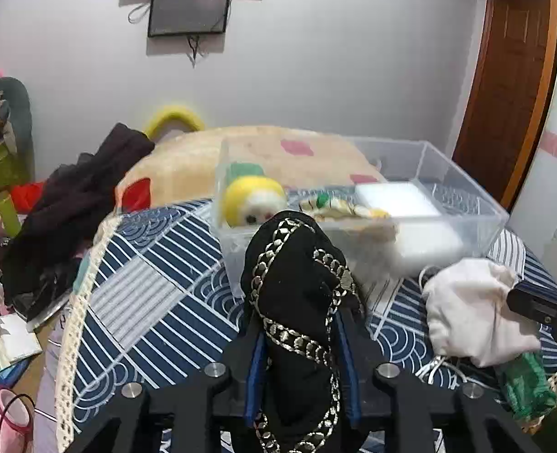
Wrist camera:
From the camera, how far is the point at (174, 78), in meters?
Estimated at 1.273 m.
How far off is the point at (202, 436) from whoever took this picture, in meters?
It's about 0.050 m away.
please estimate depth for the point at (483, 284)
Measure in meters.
Around 0.168 m.
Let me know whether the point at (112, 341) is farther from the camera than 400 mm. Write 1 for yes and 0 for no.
0
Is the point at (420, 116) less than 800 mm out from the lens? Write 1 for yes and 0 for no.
0
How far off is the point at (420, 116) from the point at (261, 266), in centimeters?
Roughly 219.5 cm in a straight line.
